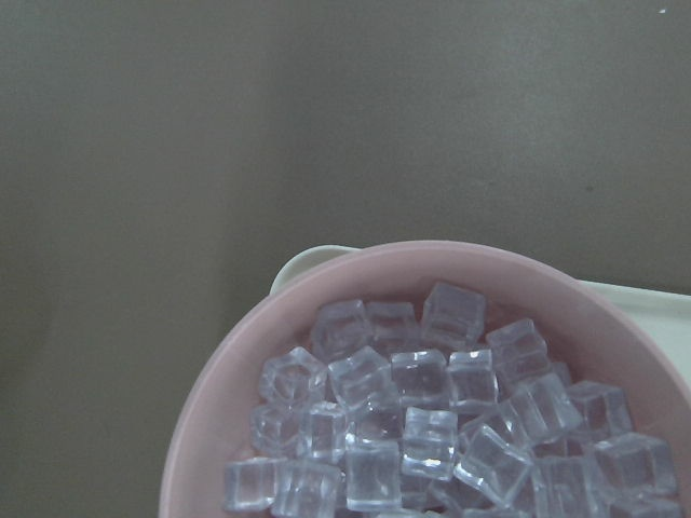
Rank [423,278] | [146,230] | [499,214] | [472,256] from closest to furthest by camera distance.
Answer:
[472,256]
[423,278]
[499,214]
[146,230]

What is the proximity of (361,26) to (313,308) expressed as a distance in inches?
7.88

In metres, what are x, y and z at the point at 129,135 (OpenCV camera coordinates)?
(-0.144, -0.080, 0.329)

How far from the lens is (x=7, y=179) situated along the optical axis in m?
0.333

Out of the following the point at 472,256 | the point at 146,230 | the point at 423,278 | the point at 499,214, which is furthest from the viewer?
the point at 146,230

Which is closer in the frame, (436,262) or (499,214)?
(436,262)

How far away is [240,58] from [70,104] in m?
0.120

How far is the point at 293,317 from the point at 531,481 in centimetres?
11.9

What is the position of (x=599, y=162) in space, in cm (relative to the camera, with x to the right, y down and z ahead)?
(14.7, -5.5, 29.1)

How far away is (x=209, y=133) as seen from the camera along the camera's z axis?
1.059 ft

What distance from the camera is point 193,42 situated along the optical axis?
0.335 metres

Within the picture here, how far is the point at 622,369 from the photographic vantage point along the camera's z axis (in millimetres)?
197

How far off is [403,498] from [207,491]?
3.21 inches

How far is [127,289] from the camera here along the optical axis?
311 millimetres

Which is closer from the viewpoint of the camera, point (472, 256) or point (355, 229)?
point (472, 256)

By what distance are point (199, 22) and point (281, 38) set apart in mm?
59

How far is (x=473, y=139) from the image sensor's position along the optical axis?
302 mm

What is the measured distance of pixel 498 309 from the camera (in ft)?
0.751

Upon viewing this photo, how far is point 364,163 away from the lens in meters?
0.307

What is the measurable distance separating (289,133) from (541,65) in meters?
0.160

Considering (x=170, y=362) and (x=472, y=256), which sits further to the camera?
(x=170, y=362)

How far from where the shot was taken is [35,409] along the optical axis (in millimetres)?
304

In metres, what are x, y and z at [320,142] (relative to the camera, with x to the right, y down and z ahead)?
(-0.017, -0.072, 0.313)
